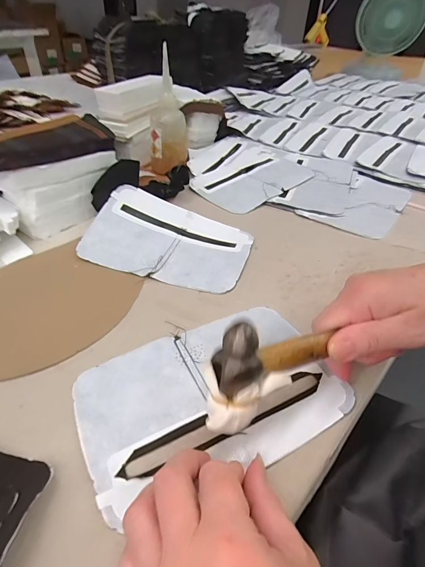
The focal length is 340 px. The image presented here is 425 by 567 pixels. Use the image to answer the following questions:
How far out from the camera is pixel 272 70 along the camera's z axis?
100.3 centimetres

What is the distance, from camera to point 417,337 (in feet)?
0.709

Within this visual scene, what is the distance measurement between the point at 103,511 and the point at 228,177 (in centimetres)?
49.3

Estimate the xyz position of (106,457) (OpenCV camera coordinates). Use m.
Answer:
(-0.070, 0.114, 0.221)

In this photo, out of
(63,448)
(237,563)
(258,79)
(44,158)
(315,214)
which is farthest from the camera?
(258,79)

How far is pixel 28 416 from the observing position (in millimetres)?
248

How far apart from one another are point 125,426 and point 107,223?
0.265 meters

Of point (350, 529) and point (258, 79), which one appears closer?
point (350, 529)

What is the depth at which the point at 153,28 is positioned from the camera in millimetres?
745

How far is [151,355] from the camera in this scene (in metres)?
0.287

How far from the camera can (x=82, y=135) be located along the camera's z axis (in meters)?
0.429

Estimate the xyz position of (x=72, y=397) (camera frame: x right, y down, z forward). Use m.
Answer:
(-0.109, 0.088, 0.260)

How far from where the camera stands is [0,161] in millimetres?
362

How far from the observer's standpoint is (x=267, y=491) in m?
0.195

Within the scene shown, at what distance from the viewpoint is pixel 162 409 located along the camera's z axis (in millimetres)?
252

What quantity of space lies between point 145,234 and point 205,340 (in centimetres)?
18.5

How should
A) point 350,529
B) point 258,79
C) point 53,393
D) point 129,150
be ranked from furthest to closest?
point 258,79
point 129,150
point 350,529
point 53,393

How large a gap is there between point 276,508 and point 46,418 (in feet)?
0.564

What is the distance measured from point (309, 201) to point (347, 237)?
0.305 feet

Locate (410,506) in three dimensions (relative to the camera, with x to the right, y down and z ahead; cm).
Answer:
(20.6, 23.2, 34.9)

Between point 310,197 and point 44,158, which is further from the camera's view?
point 310,197

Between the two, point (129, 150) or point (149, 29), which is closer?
point (129, 150)

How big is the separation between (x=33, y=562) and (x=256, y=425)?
151mm
